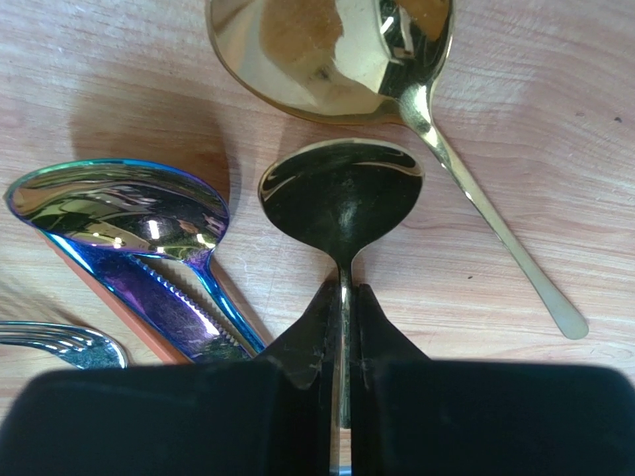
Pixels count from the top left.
Q1. Which of the shiny rainbow spoon at pixel (119, 203) or the purple knife at pixel (164, 302) is the shorter distance from the camera?
A1. shiny rainbow spoon

Q2. Does the camera see point (280, 194) from a shorter distance than the silver fork at pixel (40, 340)?
A2. Yes

Q3. Compute the depth of the small gold spoon at pixel (342, 193) in camera coordinates. Give it in centimeters. Just the number.
A3. 10.8

Q4. What's the straight distance from the small gold spoon at pixel (342, 193) over to the bigger gold spoon at pixel (333, 54), in centimeters? Just the number.
A4. 3.4

